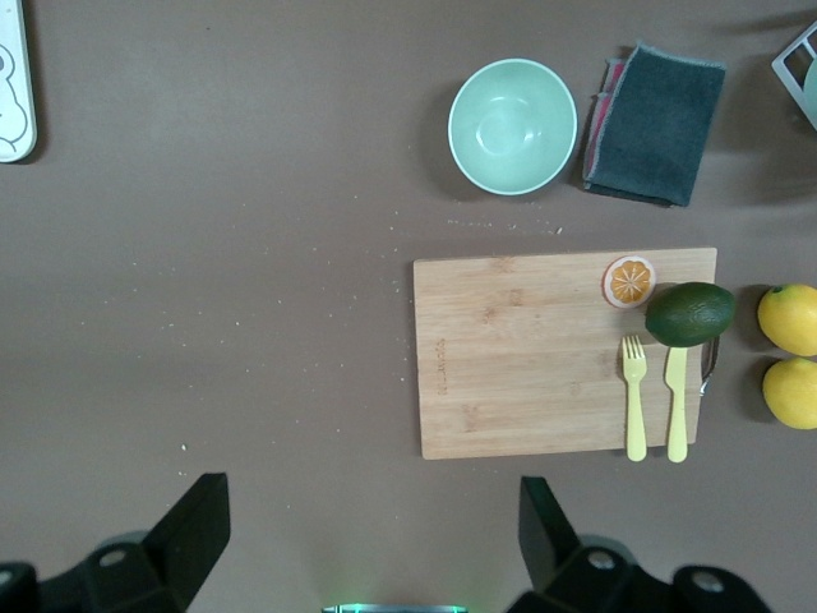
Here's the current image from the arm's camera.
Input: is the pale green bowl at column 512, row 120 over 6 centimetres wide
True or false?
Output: true
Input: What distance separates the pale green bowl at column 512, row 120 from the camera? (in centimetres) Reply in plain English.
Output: The pale green bowl at column 512, row 120 appears at a camera distance of 49 centimetres.
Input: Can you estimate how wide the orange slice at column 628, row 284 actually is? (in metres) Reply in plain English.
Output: In reality, the orange slice at column 628, row 284 is 0.06 metres wide.
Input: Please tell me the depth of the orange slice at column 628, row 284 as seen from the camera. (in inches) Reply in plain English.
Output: In this image, the depth of the orange slice at column 628, row 284 is roughly 21 inches.
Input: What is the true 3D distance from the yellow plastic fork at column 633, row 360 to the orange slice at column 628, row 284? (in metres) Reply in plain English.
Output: Measured point to point, the yellow plastic fork at column 633, row 360 and the orange slice at column 628, row 284 are 0.09 metres apart.
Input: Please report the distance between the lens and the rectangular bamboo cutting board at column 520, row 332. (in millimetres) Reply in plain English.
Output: The depth of the rectangular bamboo cutting board at column 520, row 332 is 550 millimetres.
